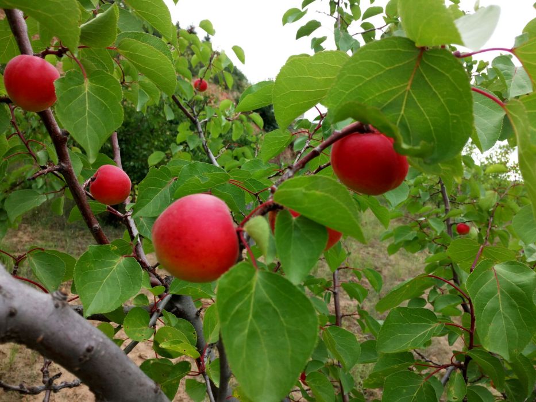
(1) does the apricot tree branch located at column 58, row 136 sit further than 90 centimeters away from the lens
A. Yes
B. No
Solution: B
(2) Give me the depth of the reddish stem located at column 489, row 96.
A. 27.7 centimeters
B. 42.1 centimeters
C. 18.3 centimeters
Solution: A
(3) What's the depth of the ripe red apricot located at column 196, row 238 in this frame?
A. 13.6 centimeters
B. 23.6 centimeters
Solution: B
